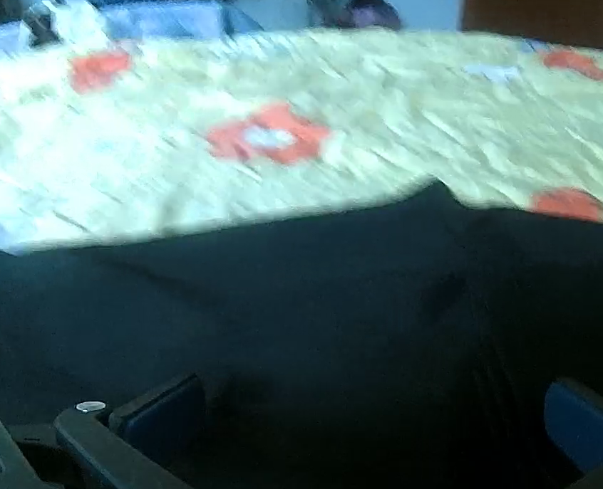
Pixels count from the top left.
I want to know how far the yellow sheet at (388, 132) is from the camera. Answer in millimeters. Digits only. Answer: 364
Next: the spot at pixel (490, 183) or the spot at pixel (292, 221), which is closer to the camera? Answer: spot at pixel (292, 221)
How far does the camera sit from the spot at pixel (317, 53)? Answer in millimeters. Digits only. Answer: 568
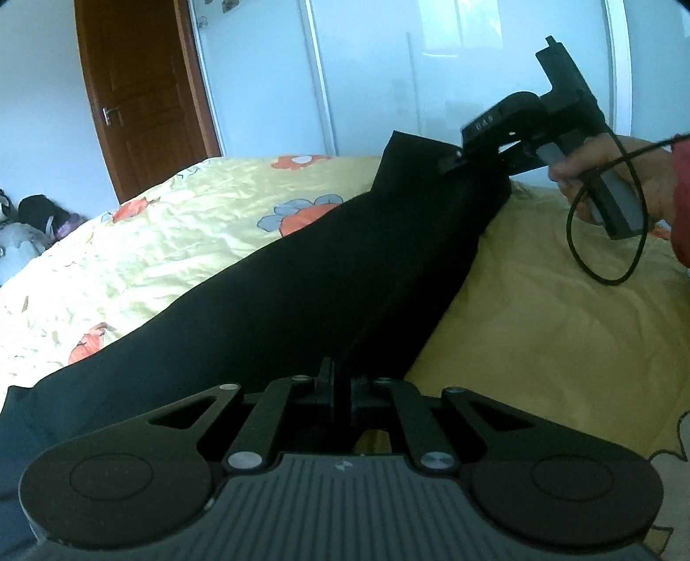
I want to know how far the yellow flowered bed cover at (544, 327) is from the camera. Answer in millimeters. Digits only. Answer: 149
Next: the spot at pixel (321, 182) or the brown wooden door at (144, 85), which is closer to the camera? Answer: spot at pixel (321, 182)
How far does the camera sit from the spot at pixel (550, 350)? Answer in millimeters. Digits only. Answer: 136
